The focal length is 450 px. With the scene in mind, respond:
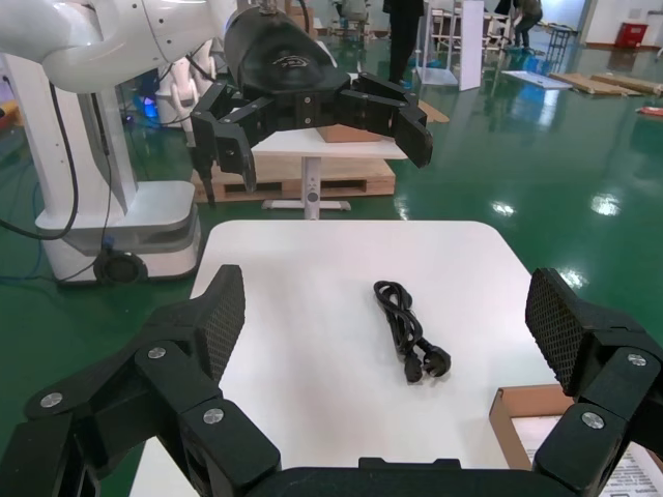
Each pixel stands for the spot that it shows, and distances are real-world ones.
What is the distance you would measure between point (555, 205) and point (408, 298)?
93.82 inches

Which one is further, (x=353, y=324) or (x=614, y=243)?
(x=614, y=243)

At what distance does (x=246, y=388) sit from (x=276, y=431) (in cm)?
7.7

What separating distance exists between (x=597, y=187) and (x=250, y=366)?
2.962m

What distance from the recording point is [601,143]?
3.483 m

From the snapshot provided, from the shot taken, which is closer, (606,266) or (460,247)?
(460,247)

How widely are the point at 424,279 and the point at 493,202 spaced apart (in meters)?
2.161

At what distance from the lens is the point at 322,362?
23.94 inches

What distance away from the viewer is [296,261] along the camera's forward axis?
2.637 ft

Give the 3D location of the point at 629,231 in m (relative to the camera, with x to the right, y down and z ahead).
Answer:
(1.666, -0.097, 2.409)

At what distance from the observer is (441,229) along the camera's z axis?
0.876m

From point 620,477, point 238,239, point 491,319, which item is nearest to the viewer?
point 620,477

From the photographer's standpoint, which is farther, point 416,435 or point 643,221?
point 643,221

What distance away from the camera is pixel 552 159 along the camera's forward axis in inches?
127.22

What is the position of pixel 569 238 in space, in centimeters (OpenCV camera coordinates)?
(129.2, -5.4, 236.8)

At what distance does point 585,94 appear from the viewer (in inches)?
181.58

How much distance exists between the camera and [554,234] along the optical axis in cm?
239.5

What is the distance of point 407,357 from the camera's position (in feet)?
1.914

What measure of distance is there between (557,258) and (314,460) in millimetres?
2088

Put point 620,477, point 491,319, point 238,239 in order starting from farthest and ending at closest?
1. point 238,239
2. point 491,319
3. point 620,477

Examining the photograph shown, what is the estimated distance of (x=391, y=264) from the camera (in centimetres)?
78.7

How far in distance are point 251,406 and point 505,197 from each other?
2.553 metres

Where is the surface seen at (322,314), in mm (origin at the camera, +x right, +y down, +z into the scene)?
(-12, 100, 687)
